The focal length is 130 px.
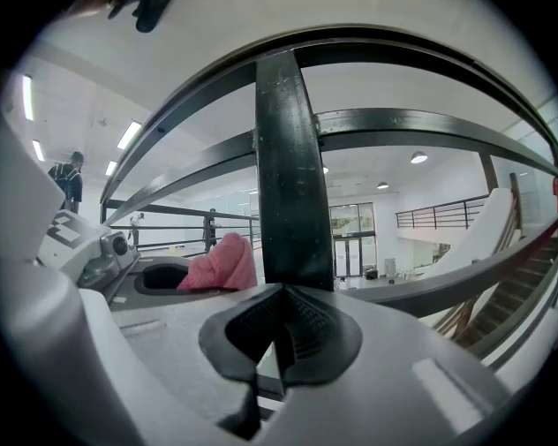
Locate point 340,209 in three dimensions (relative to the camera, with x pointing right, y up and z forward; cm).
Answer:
(343.5, 73.7, 704.4)

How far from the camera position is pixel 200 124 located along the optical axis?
4.675ft

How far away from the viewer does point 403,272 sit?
5.445 meters

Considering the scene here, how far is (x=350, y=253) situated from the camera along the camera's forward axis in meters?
6.828

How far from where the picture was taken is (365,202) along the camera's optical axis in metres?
6.519

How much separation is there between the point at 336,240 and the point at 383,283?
11.034 feet

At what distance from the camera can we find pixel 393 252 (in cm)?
581.4

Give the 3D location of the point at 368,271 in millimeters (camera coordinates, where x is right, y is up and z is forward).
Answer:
(4843, -2677, 6209)

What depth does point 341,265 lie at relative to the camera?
22.756ft

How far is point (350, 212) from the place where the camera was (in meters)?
6.889

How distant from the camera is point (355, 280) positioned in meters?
6.361

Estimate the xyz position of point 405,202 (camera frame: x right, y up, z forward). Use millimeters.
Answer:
(5994, 937, 4820)

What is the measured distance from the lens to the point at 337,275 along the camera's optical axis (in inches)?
274.16
